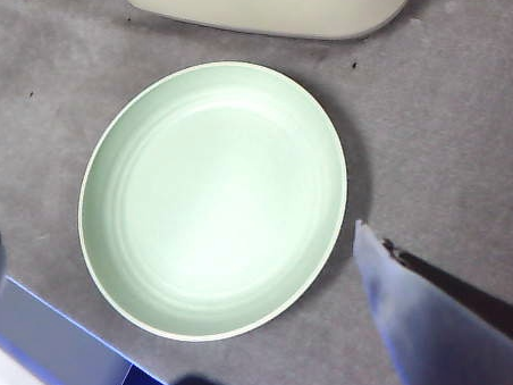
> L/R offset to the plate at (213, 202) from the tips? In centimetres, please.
Right 2.1 centimetres.
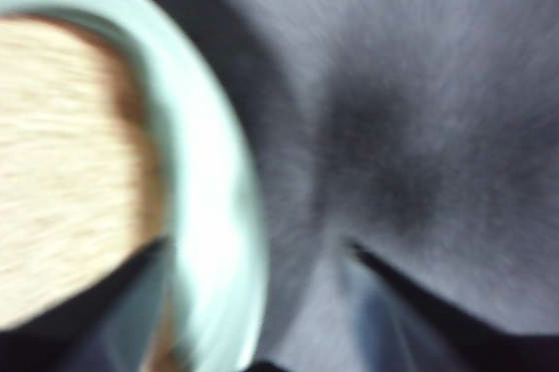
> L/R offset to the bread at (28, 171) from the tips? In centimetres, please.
Left 8.7 centimetres.
